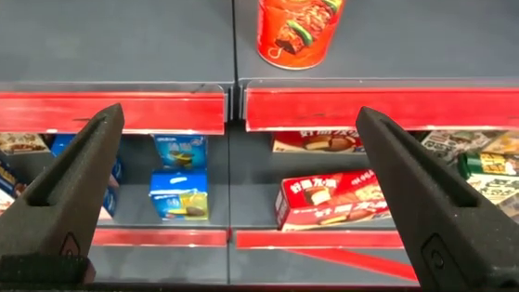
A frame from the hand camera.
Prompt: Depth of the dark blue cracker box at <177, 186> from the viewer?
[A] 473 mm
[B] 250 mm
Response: [A] 473 mm

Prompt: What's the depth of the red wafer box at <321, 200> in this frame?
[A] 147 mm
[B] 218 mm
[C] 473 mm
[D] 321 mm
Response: [C] 473 mm

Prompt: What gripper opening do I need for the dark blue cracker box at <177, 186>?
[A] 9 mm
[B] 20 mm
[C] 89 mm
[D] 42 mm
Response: [C] 89 mm

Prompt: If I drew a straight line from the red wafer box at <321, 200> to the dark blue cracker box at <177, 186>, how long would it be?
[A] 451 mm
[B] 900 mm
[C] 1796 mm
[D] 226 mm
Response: [D] 226 mm

